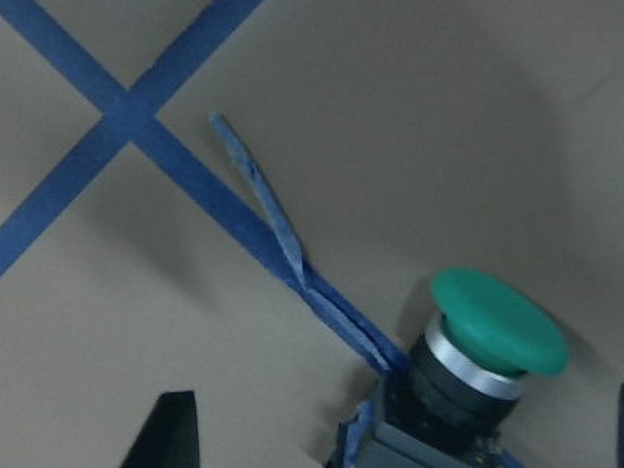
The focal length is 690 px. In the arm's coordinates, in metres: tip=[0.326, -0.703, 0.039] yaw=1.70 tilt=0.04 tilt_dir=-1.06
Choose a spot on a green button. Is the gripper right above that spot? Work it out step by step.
Green button: pixel (495, 324)
Spot straight below the gripper: (398, 334)
Offset right in the image: about 0.024 m
Offset up in the image: about 0.013 m
Image right, in the arm's axes = (cos(yaw), sin(yaw)) = (cos(1.70), sin(1.70)) = (-0.129, 0.992)
Image up, in the arm's axes = (-sin(yaw), cos(yaw)) = (-0.992, -0.129)
Move = offset right * image right + offset up * image up = 0.024 * (-0.129, 0.992) + 0.013 * (-0.992, -0.129) = (-0.016, 0.022) m
Target = tip + move = (0.326, -0.703) + (-0.016, 0.022) = (0.310, -0.681) m
Length of the move = sqrt((-0.016)^2 + 0.022^2) = 0.027 m
Lined up (within 0.02 m)? 0.027 >= 0.02, so no
